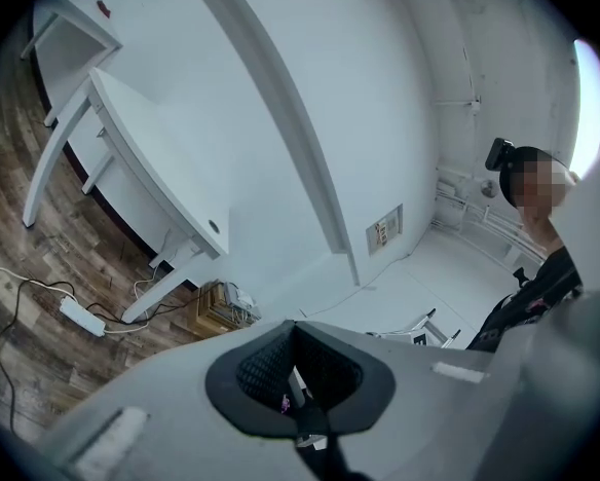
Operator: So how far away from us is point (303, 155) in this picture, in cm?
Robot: 101.8 cm
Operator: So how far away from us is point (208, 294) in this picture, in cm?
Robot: 105.2 cm
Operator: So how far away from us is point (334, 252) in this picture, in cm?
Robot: 158.6 cm
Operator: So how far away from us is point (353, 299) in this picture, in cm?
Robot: 182.9 cm
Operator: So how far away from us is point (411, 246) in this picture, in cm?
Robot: 196.9 cm
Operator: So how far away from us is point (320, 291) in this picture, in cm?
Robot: 172.0 cm
